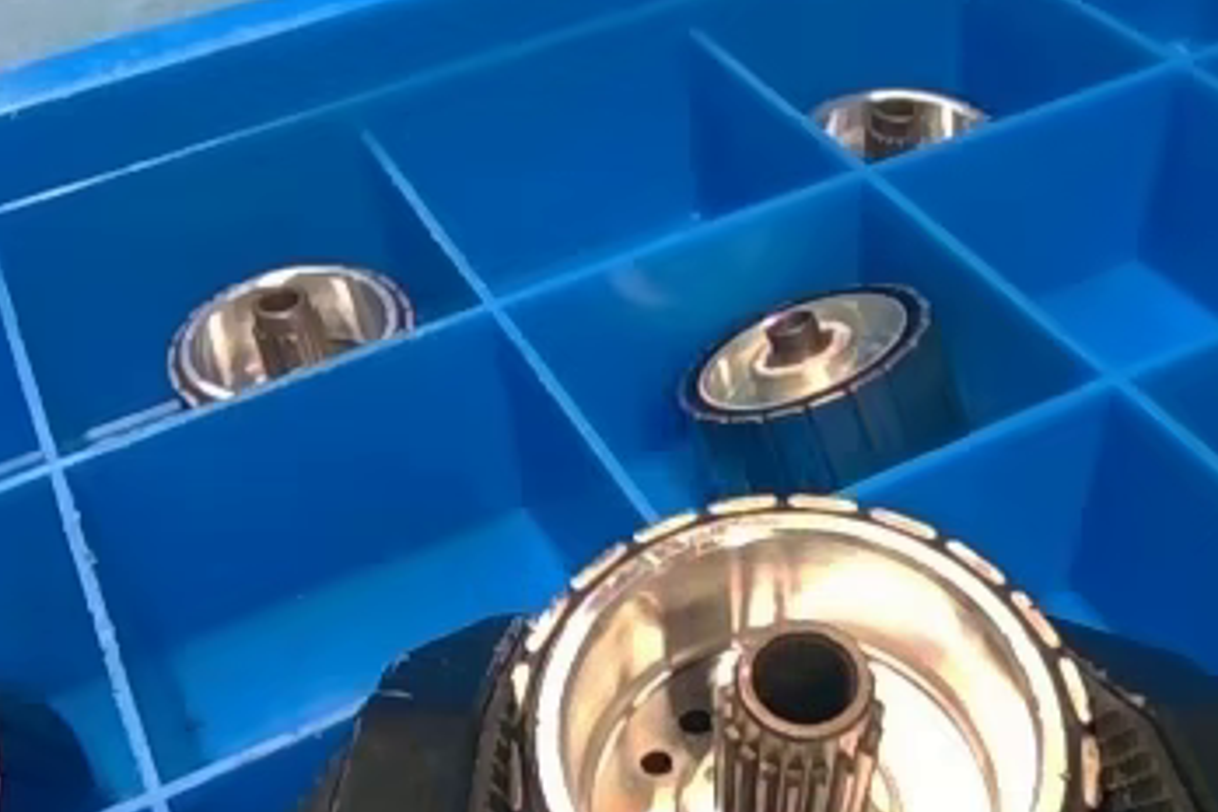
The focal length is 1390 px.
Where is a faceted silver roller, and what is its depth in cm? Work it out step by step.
Position in the image: (810, 754)
Opposite edges: (519, 808), (1093, 808)
Span in the image = 1093 - 519 = 574 px
Physical span ~ 3.3 cm
Distance from the camera = focal length * physical span / span in the image = 1390 * 3.3 / 574 = 8.0 cm
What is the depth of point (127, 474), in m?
0.162
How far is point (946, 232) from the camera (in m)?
0.178
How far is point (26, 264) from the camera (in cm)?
18.6
